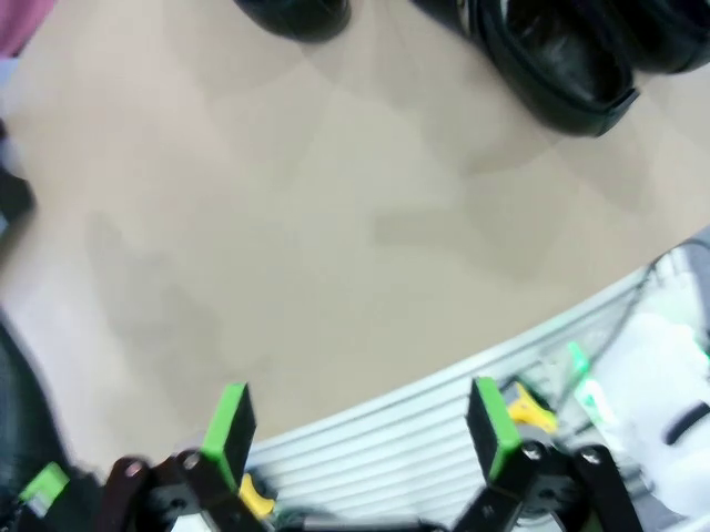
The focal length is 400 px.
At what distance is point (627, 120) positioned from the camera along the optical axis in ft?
0.851

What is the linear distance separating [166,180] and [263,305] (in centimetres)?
15.4

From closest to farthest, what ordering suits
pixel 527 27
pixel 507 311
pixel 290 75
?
pixel 527 27
pixel 290 75
pixel 507 311

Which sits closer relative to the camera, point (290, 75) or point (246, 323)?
point (290, 75)

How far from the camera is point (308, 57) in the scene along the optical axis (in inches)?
11.58

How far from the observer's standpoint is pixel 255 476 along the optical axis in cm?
64.4

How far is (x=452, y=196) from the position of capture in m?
0.311

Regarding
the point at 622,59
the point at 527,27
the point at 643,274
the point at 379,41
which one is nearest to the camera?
the point at 622,59

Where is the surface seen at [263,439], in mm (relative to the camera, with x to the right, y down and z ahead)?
(-105, 191, 431)

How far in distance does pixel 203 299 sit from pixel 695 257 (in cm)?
60.6

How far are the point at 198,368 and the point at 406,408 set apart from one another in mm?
289

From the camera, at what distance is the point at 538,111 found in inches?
9.62

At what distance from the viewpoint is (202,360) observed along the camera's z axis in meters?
0.411

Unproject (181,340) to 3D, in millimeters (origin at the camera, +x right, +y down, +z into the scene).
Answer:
(-189, 73, 408)

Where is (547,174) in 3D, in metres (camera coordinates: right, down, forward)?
(0.154, -0.080, 0.289)

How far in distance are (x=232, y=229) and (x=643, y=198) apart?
367 mm

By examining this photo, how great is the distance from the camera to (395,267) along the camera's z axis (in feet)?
1.109

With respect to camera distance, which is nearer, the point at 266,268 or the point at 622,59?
the point at 622,59

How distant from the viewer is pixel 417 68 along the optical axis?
0.928 ft

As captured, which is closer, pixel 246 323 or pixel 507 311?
pixel 507 311

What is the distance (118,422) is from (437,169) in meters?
0.539

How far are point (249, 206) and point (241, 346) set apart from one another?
14.3 cm

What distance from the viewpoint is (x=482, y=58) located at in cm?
27.1
